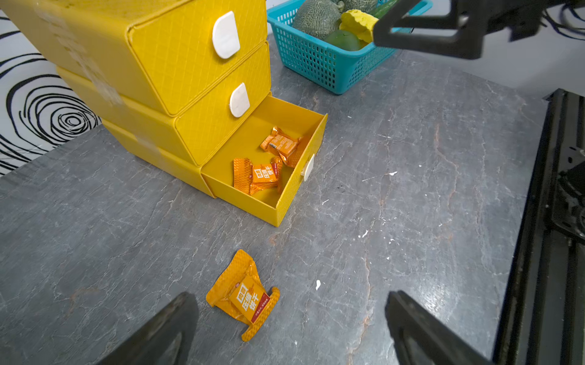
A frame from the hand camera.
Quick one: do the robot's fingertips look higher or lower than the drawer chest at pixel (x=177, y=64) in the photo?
Lower
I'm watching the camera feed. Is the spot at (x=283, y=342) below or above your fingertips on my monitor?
Below
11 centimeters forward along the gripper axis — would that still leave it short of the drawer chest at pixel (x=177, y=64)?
Yes
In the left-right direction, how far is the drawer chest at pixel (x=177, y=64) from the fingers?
4.0 inches left
